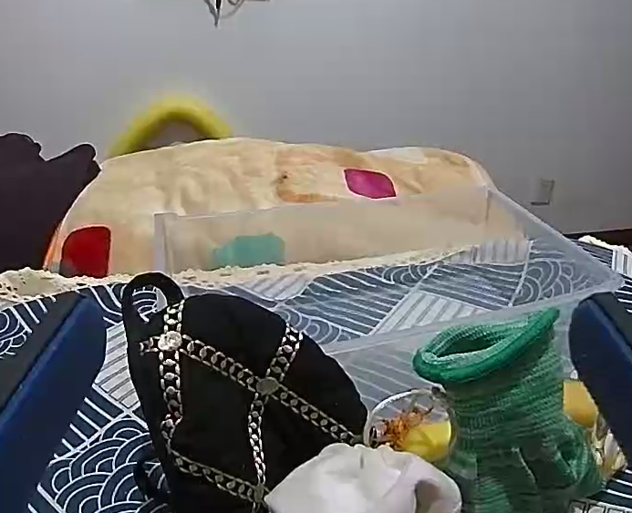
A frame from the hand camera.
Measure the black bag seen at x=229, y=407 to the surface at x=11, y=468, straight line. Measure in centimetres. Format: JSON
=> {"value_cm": 14.1}
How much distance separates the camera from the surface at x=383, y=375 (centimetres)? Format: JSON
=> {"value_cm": 27.0}
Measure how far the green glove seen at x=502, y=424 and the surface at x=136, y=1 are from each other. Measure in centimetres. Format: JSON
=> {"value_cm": 156.0}
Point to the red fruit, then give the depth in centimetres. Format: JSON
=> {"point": null, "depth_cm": null}
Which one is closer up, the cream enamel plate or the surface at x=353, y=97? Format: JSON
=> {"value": null}
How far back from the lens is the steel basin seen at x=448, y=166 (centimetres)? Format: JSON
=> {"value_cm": null}
